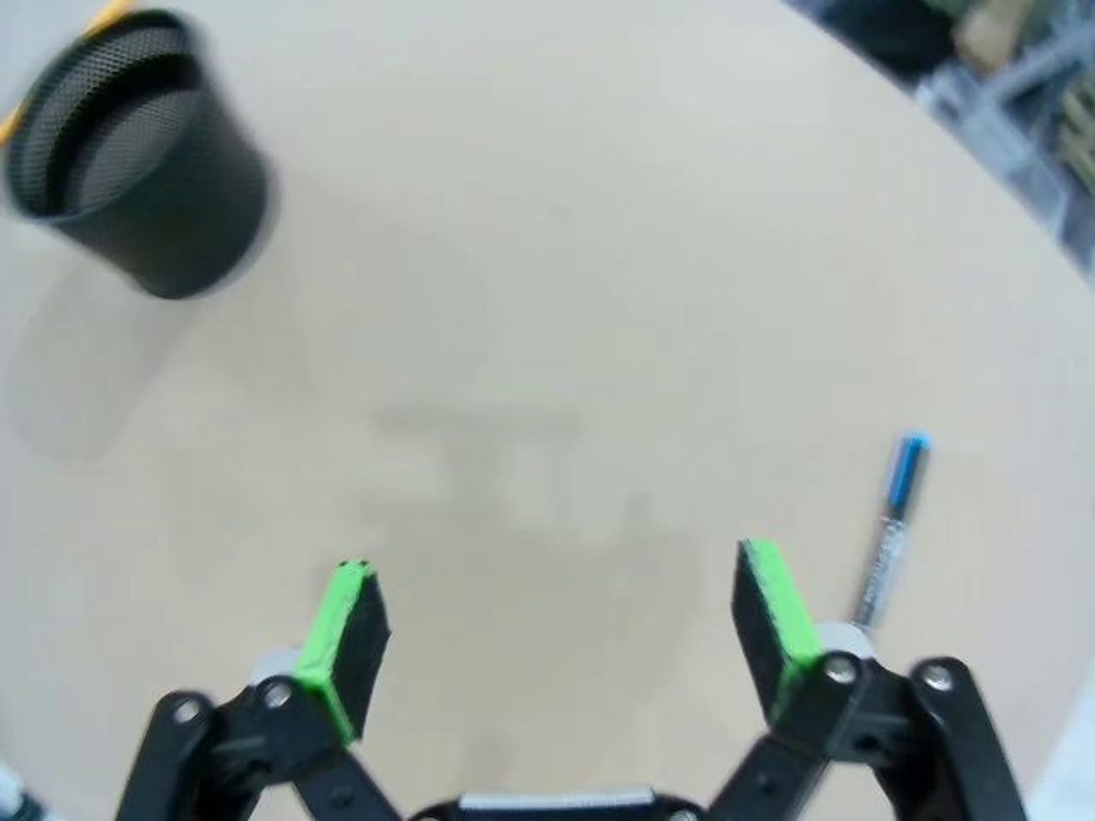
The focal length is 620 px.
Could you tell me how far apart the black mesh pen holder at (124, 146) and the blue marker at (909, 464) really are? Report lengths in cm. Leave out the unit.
39.5

